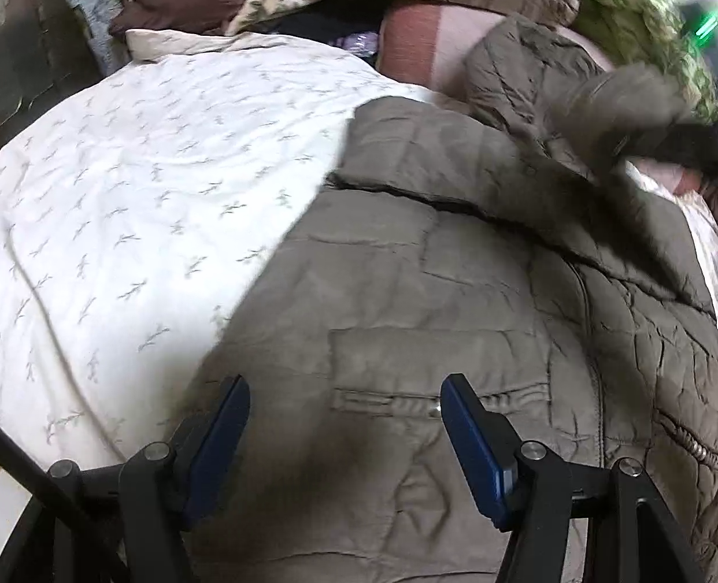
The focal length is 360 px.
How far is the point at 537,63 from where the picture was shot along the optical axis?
460 mm

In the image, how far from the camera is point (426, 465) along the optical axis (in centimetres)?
17.8

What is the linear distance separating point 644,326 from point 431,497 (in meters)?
0.259

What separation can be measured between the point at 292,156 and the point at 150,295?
0.724ft

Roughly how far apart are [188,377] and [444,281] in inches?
7.43

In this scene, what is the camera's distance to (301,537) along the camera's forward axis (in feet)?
0.456

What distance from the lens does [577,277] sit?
289 mm

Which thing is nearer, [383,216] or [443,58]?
[383,216]

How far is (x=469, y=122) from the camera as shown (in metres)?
0.368

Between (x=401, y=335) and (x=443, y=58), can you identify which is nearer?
(x=401, y=335)

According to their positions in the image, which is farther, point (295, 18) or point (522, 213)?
point (295, 18)

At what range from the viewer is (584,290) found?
0.279 m

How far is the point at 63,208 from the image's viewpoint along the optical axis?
287mm

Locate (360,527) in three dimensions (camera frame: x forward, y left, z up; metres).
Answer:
(0.153, -0.002, -0.120)

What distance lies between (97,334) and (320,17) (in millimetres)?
707

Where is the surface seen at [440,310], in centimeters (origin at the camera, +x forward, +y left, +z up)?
(23.2, -5.4, -1.3)

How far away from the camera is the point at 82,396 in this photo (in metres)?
0.186

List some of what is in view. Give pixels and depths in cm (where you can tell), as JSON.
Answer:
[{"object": "pink-and-maroon cushion", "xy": [418, 38], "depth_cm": 53.1}, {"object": "pocket zip", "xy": [395, 400], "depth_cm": 19.5}, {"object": "green-patterned quilt", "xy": [632, 10]}, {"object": "white leaf-print quilt", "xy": [129, 201], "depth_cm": 30.2}]
